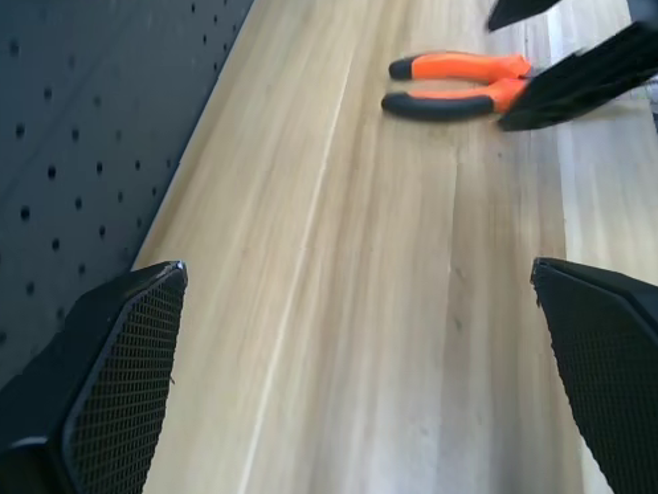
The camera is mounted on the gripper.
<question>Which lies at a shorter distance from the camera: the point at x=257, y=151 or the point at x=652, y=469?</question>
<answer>Going with the point at x=652, y=469.</answer>
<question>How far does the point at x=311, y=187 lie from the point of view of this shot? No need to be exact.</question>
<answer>Maybe 0.31 m.</answer>
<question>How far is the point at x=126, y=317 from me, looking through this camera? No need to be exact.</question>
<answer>It's about 0.07 m away.</answer>
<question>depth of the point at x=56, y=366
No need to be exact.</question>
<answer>Estimated at 0.06 m.</answer>
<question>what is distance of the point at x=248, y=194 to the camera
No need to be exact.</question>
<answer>0.32 m.</answer>
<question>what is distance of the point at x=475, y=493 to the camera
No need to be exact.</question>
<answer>Close to 0.22 m.</answer>
